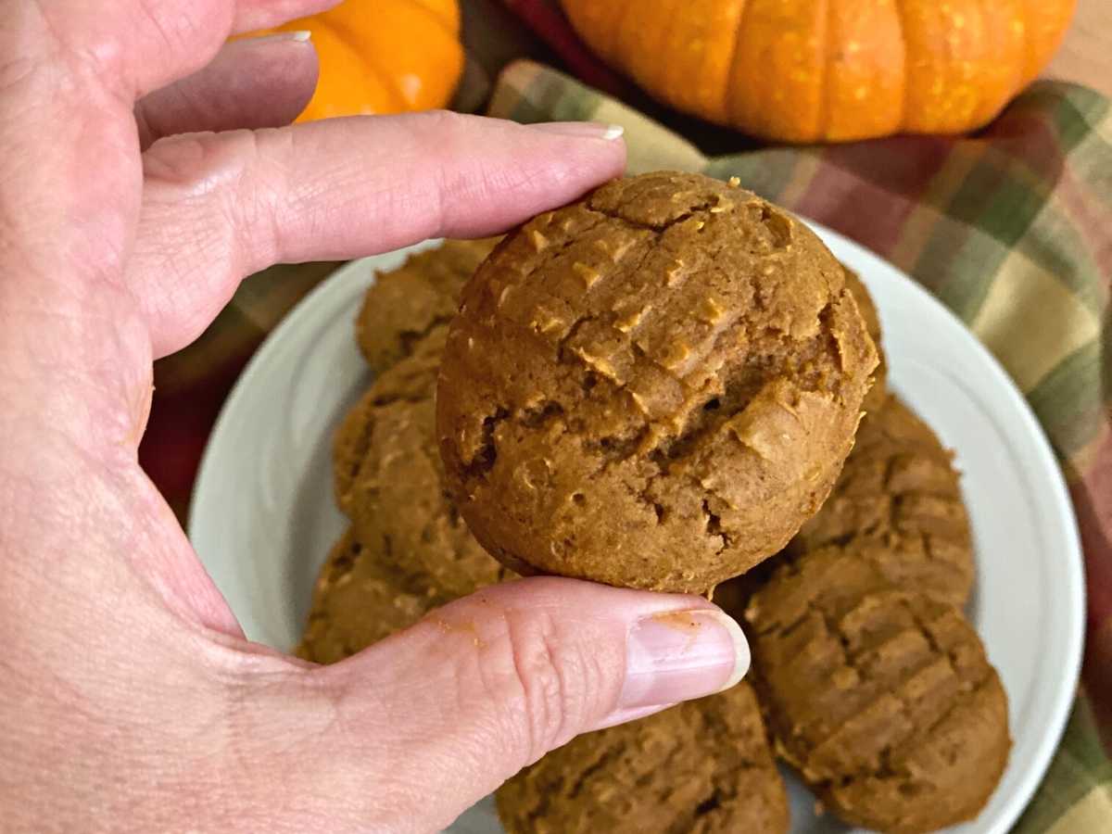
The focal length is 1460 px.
Give the depth of the cookie located at <650, 384> relative to the camera. In mm, please.
=> 187
I'm curious how wide the cookie located at <650, 384> is. In mm, please.
=> 59
